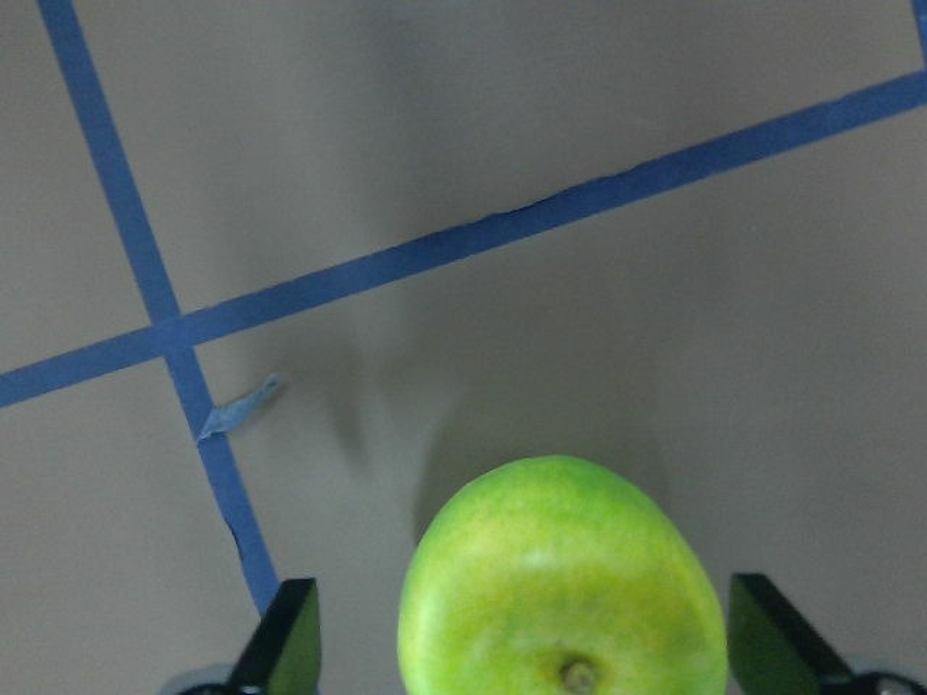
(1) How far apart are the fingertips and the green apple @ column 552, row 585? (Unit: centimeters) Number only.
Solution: 1.4
